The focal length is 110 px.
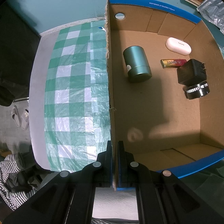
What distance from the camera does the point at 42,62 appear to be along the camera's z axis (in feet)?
0.697

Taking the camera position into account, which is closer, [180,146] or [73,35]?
[180,146]

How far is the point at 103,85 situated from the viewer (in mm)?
206

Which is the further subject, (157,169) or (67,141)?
(67,141)

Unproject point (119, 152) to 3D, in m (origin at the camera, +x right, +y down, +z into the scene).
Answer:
(0.007, 0.040, 0.099)

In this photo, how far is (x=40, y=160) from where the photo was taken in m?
0.198

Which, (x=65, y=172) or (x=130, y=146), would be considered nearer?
(x=65, y=172)

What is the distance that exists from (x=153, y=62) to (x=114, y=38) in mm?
111

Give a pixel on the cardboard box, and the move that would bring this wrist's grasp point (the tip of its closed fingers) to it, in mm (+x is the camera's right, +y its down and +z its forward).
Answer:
(166, 110), offset (111, -43, 70)

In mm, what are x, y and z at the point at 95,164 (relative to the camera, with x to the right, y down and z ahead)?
(-13, 42, 77)

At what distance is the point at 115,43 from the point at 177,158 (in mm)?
267

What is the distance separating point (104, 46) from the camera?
0.693ft

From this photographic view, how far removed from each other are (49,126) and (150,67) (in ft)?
0.839

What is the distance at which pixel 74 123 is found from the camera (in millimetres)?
203

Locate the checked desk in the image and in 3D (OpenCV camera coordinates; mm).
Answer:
(73, 96), at (-79, -32, 206)

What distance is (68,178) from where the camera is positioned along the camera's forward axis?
0.061 meters

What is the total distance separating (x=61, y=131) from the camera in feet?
0.665

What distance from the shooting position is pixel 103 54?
0.690 ft

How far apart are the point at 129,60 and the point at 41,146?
266mm
